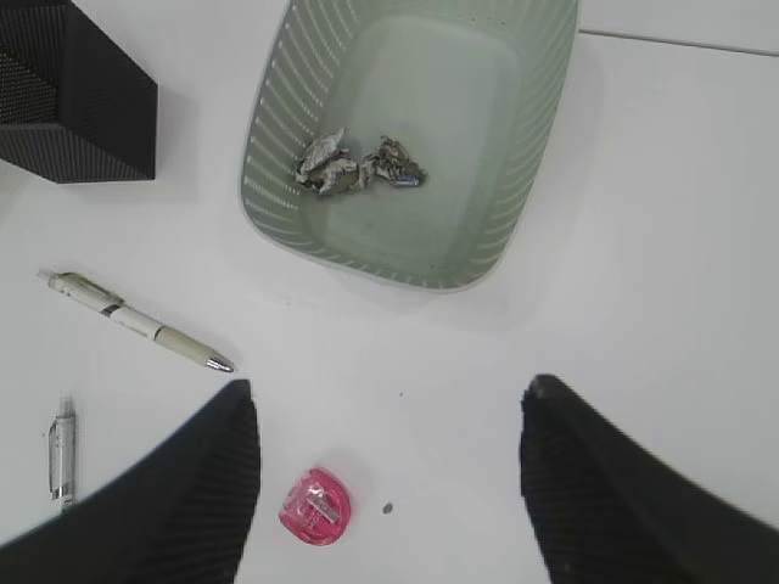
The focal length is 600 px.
Input: You're looking through the wrist camera. How would you move to aim straight at the pink sharpener?
(a) left 39 mm, down 213 mm
(b) left 39 mm, up 213 mm
(c) right 39 mm, down 213 mm
(d) right 39 mm, up 213 mm
Output: a
Input: Would the hand remain short of the cream pen following a 600 mm forward move along its axis?
(a) Yes
(b) No
Output: b
Input: How much more forward travel do the fingers need to be level with the basket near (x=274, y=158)?
(a) 258 mm
(b) 165 mm
Output: a
